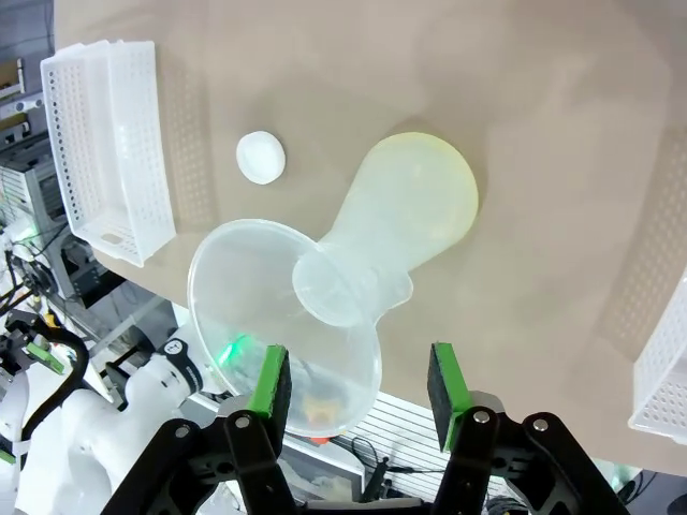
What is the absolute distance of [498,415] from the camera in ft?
0.343

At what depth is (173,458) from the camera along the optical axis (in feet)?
0.289

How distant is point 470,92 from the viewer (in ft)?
0.880

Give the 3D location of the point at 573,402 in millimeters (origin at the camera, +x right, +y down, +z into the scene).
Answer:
(248, 151, 351)

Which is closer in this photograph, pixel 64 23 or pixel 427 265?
pixel 427 265

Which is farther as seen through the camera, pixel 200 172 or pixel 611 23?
pixel 200 172

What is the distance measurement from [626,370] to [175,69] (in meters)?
0.582

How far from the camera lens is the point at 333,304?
19.9 cm

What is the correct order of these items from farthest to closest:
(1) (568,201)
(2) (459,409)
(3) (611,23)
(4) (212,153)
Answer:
(4) (212,153)
(1) (568,201)
(3) (611,23)
(2) (459,409)

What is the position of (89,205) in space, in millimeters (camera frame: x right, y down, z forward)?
(-421, -97, 539)

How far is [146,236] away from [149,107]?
0.163 metres

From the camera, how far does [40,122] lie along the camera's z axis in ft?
7.138

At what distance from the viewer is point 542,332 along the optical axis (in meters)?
0.334

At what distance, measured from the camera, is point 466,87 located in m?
0.268

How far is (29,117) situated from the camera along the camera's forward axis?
2256 mm

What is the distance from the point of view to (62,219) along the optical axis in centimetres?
130.4

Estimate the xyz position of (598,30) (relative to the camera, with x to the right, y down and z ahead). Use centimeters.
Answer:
(18.2, -16.8, 19.9)

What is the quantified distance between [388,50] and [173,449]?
302mm

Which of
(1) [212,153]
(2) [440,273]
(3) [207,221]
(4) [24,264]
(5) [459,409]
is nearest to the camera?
(5) [459,409]

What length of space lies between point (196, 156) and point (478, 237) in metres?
0.323

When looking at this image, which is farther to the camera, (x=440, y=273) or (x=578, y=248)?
(x=440, y=273)

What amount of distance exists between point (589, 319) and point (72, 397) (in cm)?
82.7

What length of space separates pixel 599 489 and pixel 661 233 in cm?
27.2
